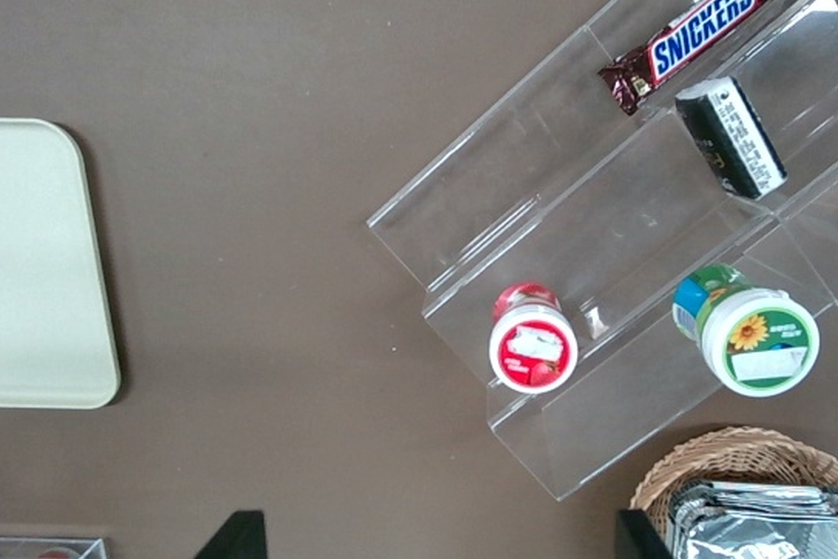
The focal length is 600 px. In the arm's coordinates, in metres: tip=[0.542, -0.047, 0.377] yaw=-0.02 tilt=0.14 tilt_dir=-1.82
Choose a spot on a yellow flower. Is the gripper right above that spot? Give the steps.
Yellow flower: pixel (749, 332)
Going straight down, the gripper lands at: (482, 273)
Offset right in the picture ~ 0.139 m
Offset up in the picture ~ 0.000 m
Picture right, in the arm's axes = (cos(yaw), sin(yaw)) = (cos(-0.02), sin(-0.02)) = (1.000, -0.020)
Picture up, in the arm's axes = (-sin(yaw), cos(yaw)) = (0.020, 1.000)
Move = offset right * picture right + offset up * picture up = 0.139 * (1.000, -0.020) + 0.000 * (0.020, 1.000) = (0.139, -0.003) m
Goal = tip + move = (0.542, -0.047) + (0.139, -0.003) = (0.681, -0.050) m
Length of the move = sqrt(0.139**2 + (-0.003)**2) = 0.139 m
Lined up (within 0.02 m)? 0.139 >= 0.02, so no
